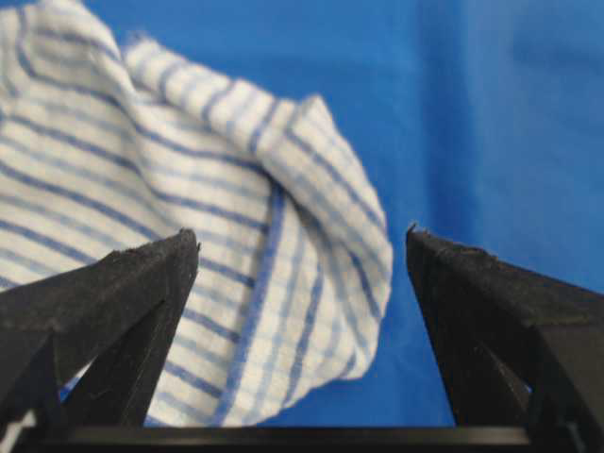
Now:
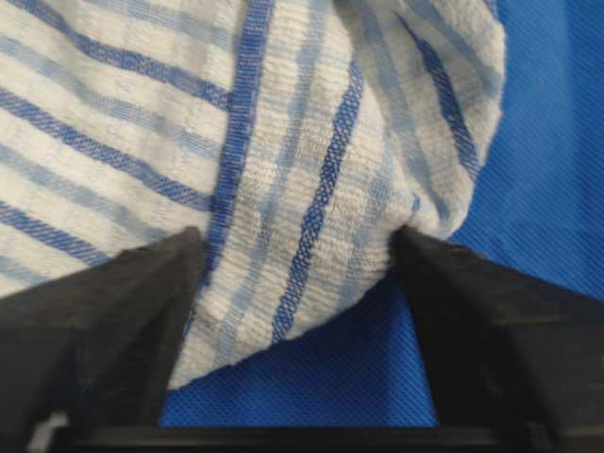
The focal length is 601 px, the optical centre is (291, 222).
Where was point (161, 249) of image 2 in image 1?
on the gripper
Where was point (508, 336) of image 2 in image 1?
on the gripper
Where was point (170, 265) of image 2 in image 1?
on the gripper
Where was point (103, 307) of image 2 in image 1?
on the gripper
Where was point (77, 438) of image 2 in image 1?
on the gripper
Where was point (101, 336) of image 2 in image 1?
on the gripper
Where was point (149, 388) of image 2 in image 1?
on the gripper
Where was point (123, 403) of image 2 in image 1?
on the gripper
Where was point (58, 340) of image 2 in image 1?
on the gripper
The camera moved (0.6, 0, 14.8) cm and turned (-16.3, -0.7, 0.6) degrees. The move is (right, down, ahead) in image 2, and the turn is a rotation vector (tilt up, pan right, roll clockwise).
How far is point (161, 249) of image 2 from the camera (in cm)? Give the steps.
Same point in image 1: it moves with the camera, so can't triangulate
Depth by eye: about 14.2 cm
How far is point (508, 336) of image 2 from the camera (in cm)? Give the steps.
Same point in image 1: it moves with the camera, so can't triangulate
Depth by eye: about 9.1 cm
